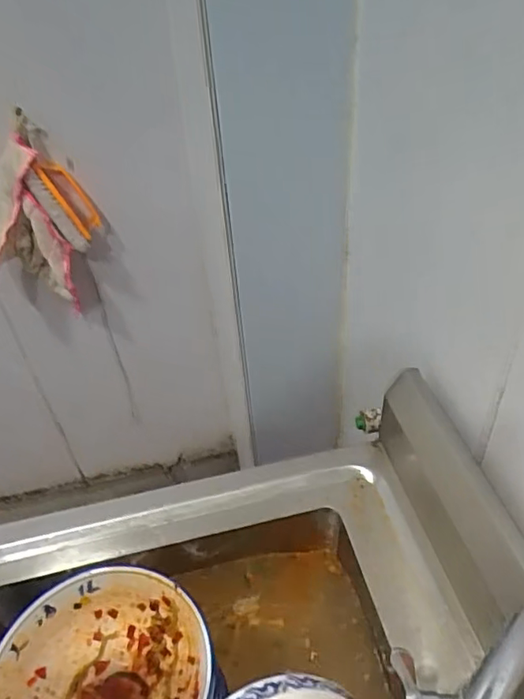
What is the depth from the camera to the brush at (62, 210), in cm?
92.0
